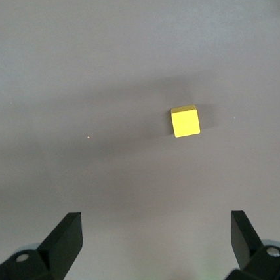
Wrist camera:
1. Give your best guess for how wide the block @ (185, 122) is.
5.0 centimetres
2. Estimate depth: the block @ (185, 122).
47.9 centimetres
